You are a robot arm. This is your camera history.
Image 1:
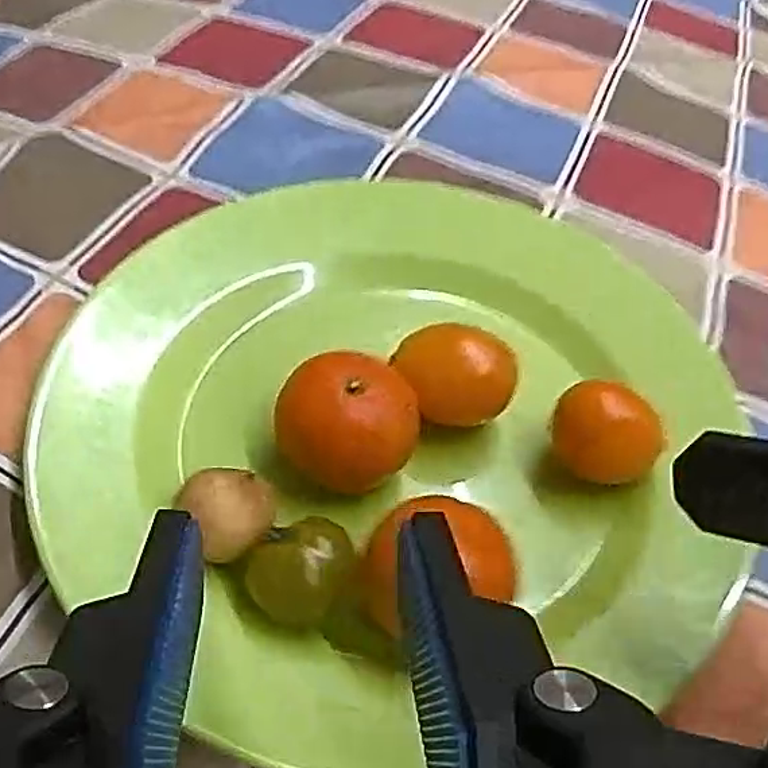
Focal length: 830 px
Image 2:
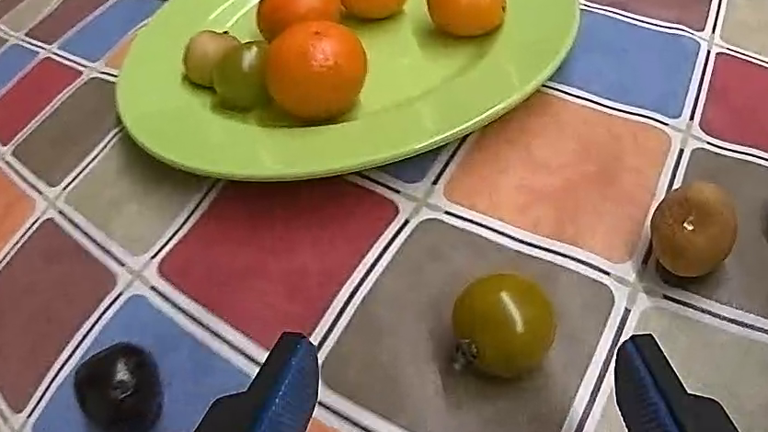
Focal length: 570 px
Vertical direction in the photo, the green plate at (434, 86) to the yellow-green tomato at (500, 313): down.
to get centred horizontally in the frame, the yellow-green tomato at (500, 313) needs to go left.
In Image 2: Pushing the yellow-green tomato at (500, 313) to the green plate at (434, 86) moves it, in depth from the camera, farther
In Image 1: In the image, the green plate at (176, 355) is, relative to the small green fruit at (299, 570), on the left.
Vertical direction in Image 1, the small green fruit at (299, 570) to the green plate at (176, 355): up.
